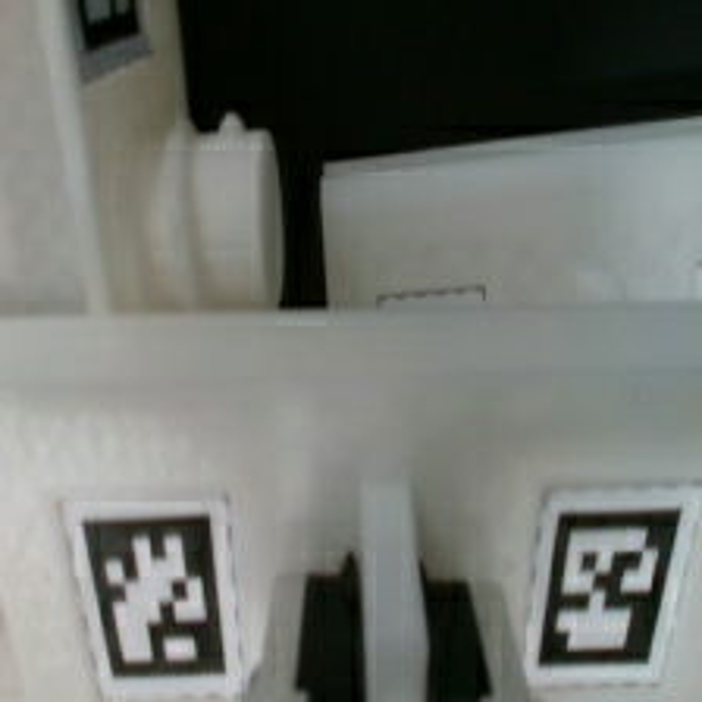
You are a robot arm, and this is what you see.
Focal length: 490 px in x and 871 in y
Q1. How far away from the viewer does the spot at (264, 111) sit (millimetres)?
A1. Approx. 121 mm.

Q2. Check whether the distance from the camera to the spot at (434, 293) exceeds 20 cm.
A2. No.

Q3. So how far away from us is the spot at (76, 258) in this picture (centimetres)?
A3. Approx. 8.1 cm.

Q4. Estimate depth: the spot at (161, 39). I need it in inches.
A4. Approx. 4.3 in.

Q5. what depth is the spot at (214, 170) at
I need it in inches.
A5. Approx. 3.5 in.

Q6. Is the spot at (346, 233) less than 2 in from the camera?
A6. No.

